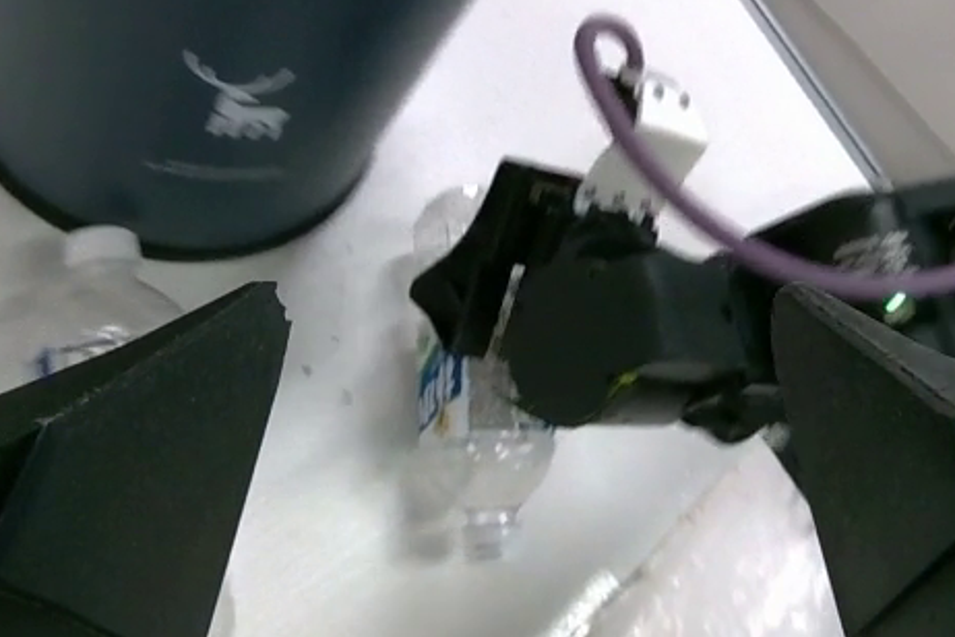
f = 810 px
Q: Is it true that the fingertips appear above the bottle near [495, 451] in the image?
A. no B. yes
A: B
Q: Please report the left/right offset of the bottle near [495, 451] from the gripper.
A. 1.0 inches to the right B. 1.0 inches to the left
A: B
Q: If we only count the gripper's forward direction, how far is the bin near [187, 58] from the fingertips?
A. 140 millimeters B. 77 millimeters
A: A
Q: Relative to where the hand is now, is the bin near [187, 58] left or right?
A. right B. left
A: B
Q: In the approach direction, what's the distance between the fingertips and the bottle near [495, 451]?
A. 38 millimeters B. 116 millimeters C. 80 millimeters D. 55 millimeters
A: C
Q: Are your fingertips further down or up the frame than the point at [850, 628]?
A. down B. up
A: B
